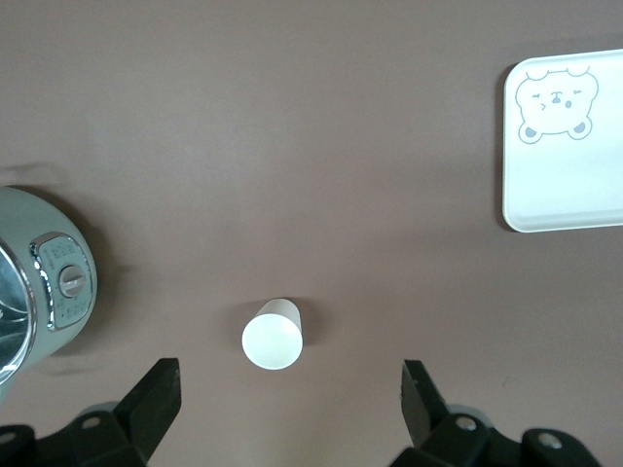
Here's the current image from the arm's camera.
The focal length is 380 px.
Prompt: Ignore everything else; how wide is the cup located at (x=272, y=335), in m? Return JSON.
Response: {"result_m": 0.075}

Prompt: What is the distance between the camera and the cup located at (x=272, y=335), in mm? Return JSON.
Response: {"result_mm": 472}

